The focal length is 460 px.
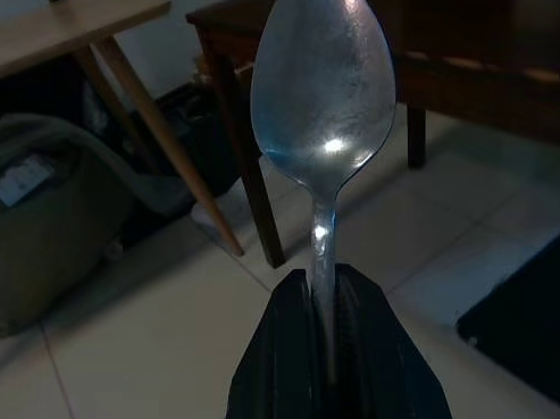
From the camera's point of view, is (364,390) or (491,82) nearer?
(364,390)

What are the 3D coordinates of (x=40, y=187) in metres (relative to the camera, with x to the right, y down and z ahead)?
(-0.546, -0.049, 1.038)

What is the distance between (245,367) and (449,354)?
909mm

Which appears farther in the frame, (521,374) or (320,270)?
(521,374)

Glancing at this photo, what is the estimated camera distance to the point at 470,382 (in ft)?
2.761

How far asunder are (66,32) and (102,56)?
0.084 metres

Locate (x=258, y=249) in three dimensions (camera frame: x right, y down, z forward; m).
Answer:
(-0.059, 0.109, 1.254)

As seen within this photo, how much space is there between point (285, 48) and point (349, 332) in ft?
0.262

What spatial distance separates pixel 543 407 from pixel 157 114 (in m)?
0.956

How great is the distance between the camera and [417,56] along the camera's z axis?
46.8 cm

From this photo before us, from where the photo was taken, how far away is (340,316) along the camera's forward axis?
87mm

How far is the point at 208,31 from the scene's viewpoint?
843 millimetres

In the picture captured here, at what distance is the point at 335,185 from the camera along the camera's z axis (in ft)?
0.394

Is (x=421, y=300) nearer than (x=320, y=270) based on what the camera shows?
No

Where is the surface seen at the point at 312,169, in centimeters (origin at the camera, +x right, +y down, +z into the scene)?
(0.9, -1.0, 12.3)

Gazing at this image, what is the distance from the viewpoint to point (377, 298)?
0.285 feet

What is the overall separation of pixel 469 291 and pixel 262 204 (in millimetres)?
488

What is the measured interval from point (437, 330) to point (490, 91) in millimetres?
630

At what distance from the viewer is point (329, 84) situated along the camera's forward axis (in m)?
0.121

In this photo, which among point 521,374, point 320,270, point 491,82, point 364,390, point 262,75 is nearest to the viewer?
point 364,390

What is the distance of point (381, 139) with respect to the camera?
0.122 meters

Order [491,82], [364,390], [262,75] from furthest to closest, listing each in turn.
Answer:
[491,82] > [262,75] > [364,390]

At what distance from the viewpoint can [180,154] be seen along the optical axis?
1.094 metres
